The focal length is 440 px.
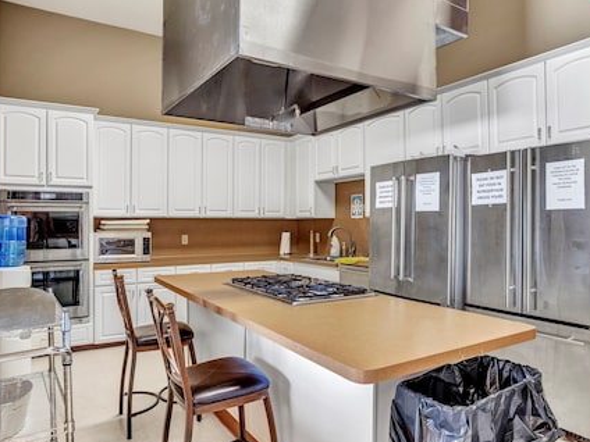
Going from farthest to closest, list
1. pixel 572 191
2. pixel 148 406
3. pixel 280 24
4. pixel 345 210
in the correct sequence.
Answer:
pixel 345 210 → pixel 148 406 → pixel 572 191 → pixel 280 24

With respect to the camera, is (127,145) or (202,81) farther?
(127,145)

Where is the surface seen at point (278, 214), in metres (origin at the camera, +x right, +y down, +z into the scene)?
(-0.19, -0.08, 5.74)

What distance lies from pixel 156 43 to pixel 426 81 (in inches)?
170

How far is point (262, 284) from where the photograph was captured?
256 cm

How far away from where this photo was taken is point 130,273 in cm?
460

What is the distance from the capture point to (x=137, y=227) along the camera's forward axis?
15.9ft

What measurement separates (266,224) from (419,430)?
4.88 meters

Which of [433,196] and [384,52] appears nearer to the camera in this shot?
[384,52]

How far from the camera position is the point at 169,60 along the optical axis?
225 cm

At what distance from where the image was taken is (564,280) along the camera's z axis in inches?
95.2

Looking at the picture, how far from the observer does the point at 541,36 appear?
3.34 m

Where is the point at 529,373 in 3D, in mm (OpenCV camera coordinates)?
(796, 516, 1445)

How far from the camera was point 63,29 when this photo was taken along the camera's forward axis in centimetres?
491

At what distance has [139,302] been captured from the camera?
15.2 ft

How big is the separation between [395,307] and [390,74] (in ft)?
3.38

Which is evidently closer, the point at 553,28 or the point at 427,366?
the point at 427,366

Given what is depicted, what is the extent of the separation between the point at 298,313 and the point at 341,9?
1.23m

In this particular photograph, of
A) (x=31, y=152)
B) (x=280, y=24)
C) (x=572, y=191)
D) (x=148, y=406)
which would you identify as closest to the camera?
(x=280, y=24)

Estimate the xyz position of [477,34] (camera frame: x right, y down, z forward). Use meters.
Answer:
(1.64, -1.67, 3.86)

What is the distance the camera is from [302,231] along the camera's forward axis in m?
6.17

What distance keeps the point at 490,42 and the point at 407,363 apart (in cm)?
348

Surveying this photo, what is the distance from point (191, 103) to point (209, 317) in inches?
54.5
